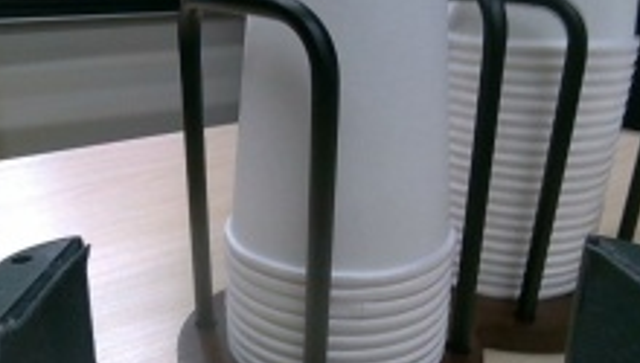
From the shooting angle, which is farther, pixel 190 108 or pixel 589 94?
pixel 589 94

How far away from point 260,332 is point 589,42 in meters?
0.151

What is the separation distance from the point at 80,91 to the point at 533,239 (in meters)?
1.530

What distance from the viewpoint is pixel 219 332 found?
0.731 ft

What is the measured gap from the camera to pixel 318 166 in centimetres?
15.4

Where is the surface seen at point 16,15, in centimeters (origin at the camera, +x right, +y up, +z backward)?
(-66.5, 36.1, -135.5)

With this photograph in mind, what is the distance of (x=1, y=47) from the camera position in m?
1.447

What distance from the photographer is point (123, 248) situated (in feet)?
1.056

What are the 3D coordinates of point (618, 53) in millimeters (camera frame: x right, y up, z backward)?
(103, 44, -234)

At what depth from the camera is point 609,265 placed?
0.090m

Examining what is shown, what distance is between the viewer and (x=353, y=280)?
17.8 cm

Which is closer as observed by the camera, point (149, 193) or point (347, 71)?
point (347, 71)

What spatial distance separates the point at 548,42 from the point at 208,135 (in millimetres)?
366

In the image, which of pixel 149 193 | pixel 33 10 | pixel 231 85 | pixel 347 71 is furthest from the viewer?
pixel 231 85

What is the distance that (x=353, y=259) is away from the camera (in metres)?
0.178

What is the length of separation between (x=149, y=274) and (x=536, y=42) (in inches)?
7.59

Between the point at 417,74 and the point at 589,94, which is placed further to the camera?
the point at 589,94

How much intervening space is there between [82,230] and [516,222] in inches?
8.96

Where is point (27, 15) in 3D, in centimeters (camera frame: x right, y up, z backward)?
(-63.7, 36.0, -135.3)

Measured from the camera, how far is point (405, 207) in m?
0.180

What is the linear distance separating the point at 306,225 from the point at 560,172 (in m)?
0.099

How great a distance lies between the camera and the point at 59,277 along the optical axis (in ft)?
0.276

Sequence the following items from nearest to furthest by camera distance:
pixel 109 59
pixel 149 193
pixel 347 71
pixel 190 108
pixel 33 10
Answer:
pixel 347 71 < pixel 190 108 < pixel 149 193 < pixel 33 10 < pixel 109 59
